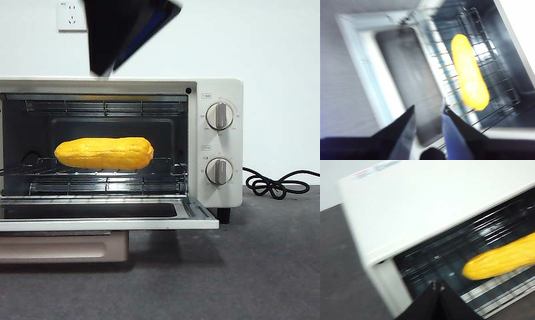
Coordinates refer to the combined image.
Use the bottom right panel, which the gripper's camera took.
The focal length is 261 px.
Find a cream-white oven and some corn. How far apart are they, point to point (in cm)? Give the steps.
Cream-white oven: at (480, 166), depth ≈ 34.2 cm
Corn: at (512, 254), depth ≈ 34.1 cm
Offset in the image plane ≈ 12.2 cm
Depth offset = 34.2 - 34.1 = 0.1 cm
Straight-line distance = sqrt(offset in the image plane^2 + depth offset^2) = sqrt(12.2^2 + 0.1^2) = 12.2 cm
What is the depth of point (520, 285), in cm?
42.8
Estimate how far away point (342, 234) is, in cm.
64.1
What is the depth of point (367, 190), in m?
0.36
